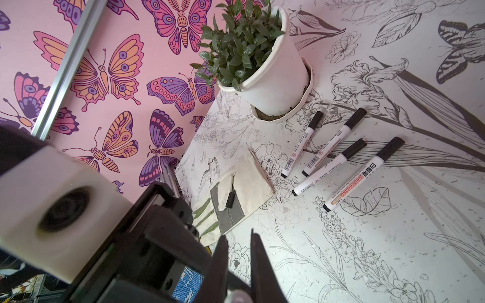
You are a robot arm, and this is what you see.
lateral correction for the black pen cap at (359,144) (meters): 0.190 right
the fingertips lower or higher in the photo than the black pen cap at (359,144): lower
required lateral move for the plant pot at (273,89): right
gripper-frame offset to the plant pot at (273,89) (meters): 0.070 right, 0.036 up and 0.267 forward
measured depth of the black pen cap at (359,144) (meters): 0.262
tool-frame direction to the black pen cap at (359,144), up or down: down
